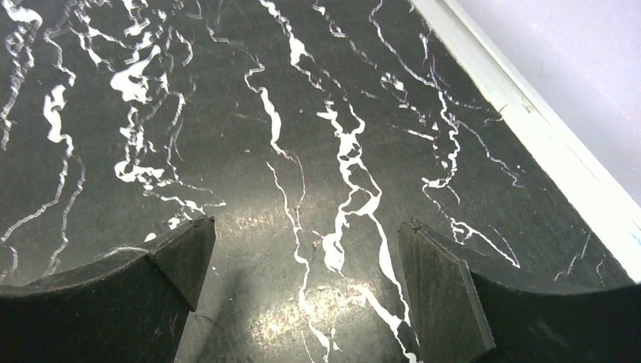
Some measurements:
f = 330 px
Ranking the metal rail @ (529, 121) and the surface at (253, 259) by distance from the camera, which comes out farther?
metal rail @ (529, 121)
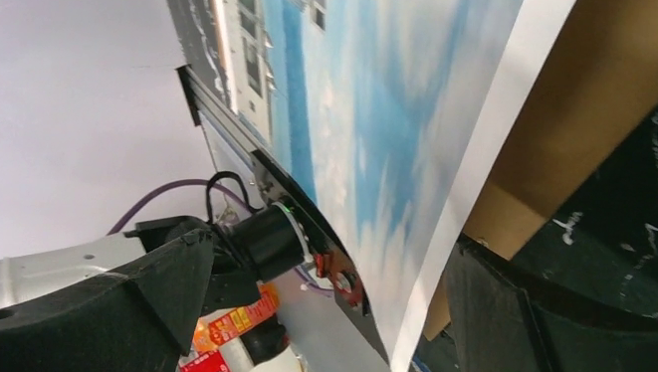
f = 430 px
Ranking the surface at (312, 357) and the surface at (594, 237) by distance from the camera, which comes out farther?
surface at (312, 357)
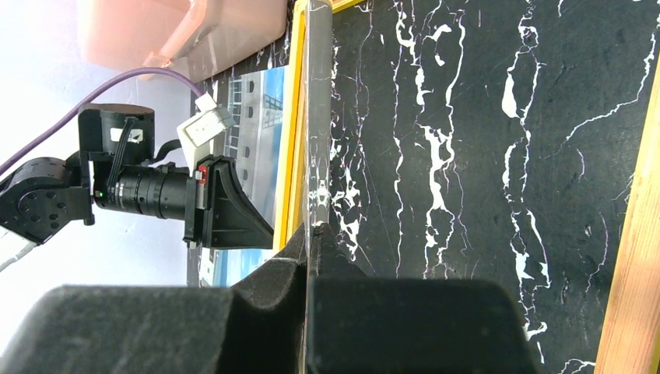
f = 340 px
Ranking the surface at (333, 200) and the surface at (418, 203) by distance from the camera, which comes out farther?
surface at (333, 200)
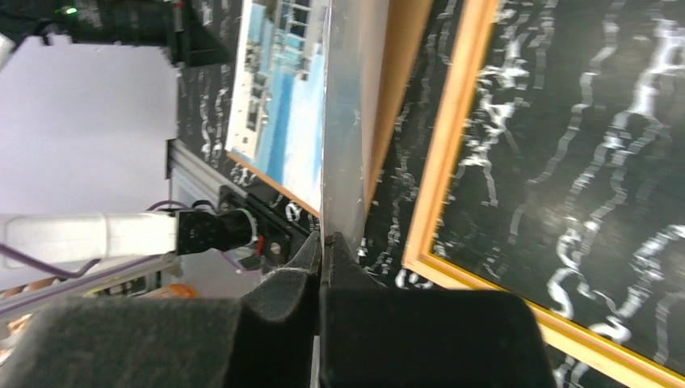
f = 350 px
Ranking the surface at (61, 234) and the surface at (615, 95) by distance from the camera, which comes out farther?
surface at (61, 234)
